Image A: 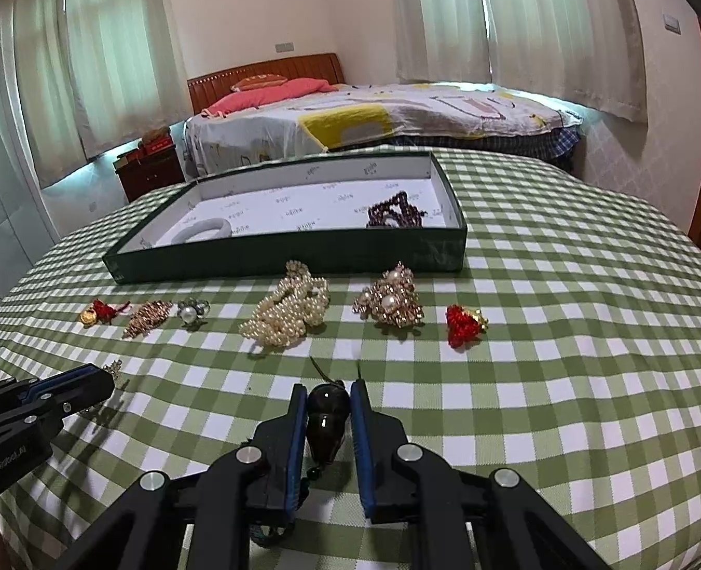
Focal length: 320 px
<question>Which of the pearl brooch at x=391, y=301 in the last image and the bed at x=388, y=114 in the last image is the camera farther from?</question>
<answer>The bed.</answer>
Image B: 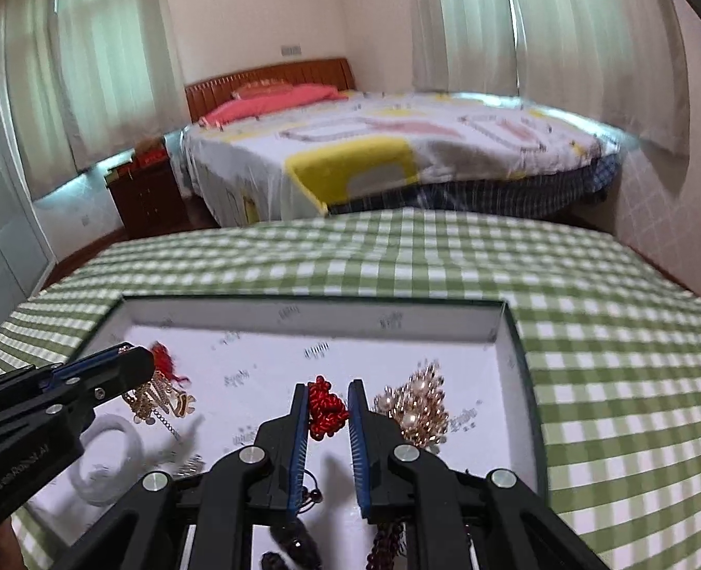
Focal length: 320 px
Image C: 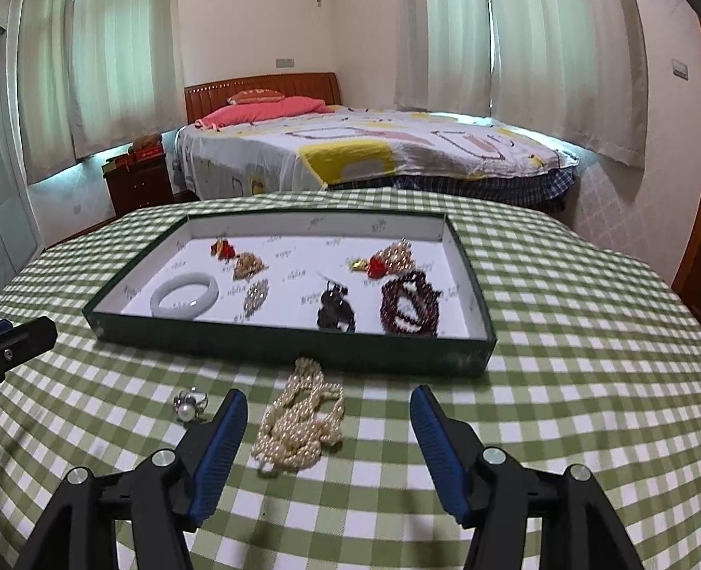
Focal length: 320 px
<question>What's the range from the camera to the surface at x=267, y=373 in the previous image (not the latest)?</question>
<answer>About 20.3 cm.</answer>
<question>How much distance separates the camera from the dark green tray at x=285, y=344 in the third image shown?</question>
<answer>About 19.3 cm.</answer>
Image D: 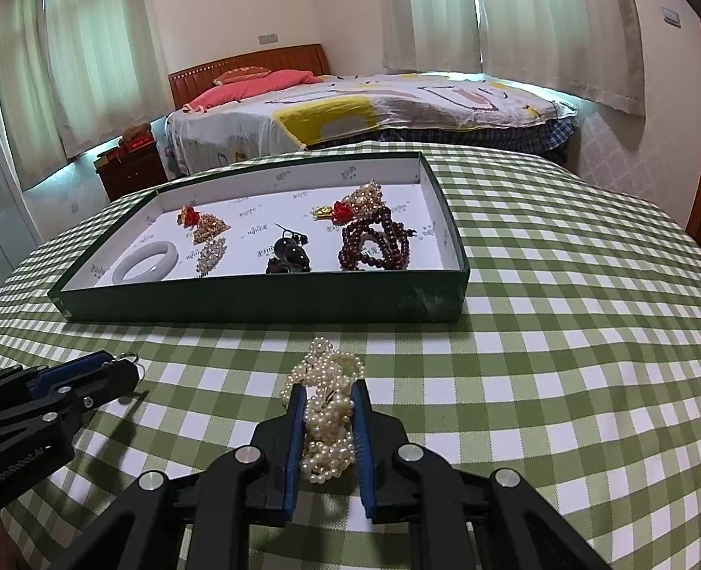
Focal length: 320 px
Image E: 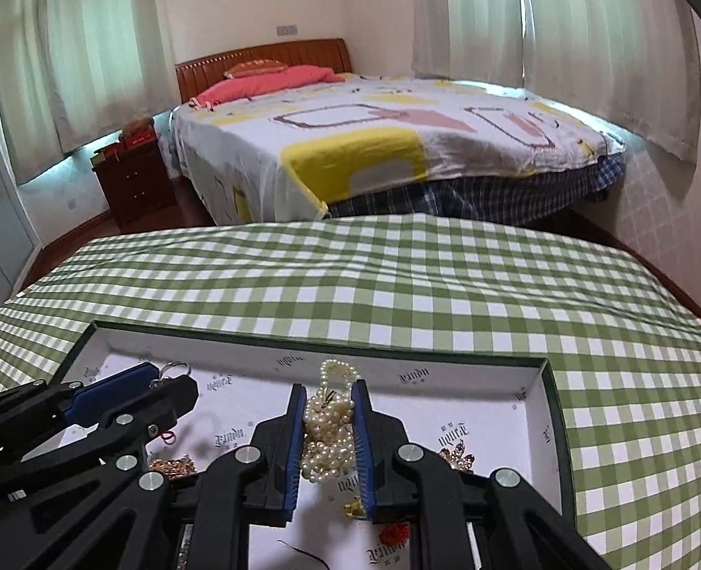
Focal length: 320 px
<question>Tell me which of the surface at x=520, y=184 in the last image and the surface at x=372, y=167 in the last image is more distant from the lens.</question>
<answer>The surface at x=520, y=184 in the last image.</answer>
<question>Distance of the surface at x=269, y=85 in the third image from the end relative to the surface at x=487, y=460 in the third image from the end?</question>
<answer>About 286.0 cm.</answer>
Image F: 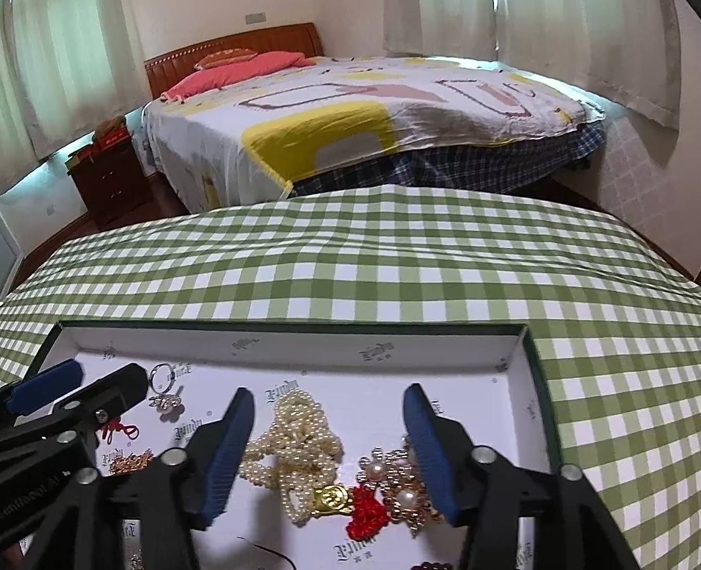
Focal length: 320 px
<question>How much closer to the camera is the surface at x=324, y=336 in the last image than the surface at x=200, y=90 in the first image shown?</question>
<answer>179.6 cm.</answer>
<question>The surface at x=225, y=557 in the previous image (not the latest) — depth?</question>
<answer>About 3.9 cm.</answer>
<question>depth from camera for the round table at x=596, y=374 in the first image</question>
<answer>About 13.2 cm.</answer>
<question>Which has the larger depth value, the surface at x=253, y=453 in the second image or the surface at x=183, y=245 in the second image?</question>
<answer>The surface at x=183, y=245 in the second image.</answer>
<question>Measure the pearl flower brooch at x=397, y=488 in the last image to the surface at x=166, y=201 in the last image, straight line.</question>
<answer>About 204.1 cm.</answer>
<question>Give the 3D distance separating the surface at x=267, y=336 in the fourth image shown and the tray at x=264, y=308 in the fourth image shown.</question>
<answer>About 1.6 cm.</answer>
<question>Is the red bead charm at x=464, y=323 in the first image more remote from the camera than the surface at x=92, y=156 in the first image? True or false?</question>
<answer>False.</answer>
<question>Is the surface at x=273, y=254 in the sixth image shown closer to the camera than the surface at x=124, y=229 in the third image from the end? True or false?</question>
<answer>True.</answer>
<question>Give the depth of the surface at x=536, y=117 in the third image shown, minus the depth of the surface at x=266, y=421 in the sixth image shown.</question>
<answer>109.6 cm.</answer>
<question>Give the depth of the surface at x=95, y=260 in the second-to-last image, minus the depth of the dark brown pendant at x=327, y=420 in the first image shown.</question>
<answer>27.2 cm.</answer>
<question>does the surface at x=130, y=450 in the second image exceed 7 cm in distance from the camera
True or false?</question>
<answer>True.</answer>
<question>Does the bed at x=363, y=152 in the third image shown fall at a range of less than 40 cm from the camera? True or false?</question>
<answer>False.</answer>
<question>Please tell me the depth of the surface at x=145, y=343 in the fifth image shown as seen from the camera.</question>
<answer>About 19.8 cm.</answer>
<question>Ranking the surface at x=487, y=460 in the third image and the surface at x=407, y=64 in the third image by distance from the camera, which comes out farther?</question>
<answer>The surface at x=407, y=64 in the third image.</answer>
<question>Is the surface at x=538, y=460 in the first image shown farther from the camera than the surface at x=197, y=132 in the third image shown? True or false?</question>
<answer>False.</answer>
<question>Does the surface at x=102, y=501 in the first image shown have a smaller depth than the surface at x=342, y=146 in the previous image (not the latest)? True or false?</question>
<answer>True.</answer>
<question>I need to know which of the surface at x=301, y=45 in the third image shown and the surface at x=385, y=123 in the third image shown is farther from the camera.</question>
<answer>The surface at x=301, y=45 in the third image shown.</answer>
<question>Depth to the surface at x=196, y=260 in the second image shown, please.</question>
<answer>About 35.3 cm.</answer>
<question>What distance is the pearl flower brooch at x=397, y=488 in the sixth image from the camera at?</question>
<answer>About 11.1 cm.</answer>
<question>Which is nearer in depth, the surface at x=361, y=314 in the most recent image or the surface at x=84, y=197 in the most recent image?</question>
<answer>The surface at x=361, y=314 in the most recent image.</answer>
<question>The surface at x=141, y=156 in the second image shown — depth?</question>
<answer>About 162.0 cm.</answer>
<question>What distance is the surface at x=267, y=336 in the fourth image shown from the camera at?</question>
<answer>About 17.2 cm.</answer>
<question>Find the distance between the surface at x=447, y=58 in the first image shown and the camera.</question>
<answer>About 149.9 cm.</answer>
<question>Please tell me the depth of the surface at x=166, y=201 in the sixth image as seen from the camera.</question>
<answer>About 168.3 cm.</answer>
